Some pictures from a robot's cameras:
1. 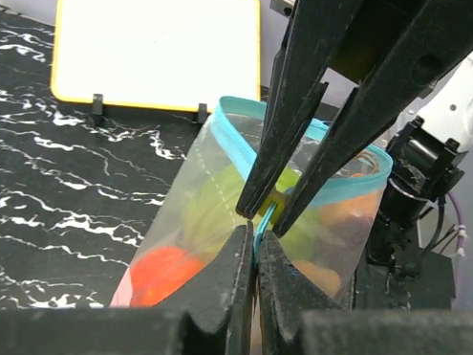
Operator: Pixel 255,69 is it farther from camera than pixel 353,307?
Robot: Yes
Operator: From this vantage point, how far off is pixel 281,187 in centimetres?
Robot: ~16.0 cm
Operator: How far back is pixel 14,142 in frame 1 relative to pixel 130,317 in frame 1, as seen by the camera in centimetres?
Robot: ~51.0 cm
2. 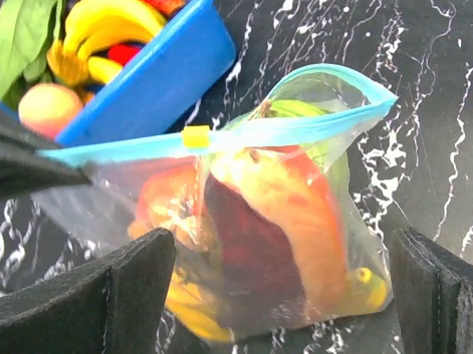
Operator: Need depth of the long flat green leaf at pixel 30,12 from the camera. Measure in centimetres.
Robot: ~60.2 cm
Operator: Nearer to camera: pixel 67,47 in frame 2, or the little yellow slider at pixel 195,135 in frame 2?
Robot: The little yellow slider at pixel 195,135 in frame 2
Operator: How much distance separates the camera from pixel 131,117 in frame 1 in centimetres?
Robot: ~62.2 cm
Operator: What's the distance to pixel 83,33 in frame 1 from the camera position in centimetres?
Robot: ~60.4 cm
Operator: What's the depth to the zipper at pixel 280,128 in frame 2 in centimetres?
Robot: ~21.8 cm
